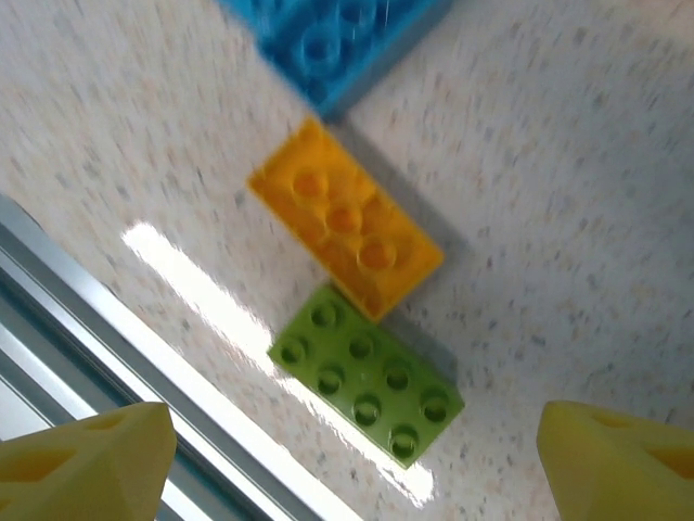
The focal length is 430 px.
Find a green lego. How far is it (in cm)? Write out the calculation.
Location: (367, 376)
Edges: (295, 315), (440, 434)
Span in pixels = √((440 − 295)² + (434 − 315)²) = 188 px
Real span ≈ 6.3 cm
Depth = focal length × real span ÷ span in pixels = 430 × 6.3 ÷ 188 = 14.4 cm
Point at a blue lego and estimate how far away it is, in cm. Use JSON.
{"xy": [335, 38], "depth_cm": 13.7}
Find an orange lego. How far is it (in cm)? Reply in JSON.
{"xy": [347, 224], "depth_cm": 14.1}
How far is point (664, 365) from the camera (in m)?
0.15
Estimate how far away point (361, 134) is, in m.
0.16
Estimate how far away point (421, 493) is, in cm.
16.2
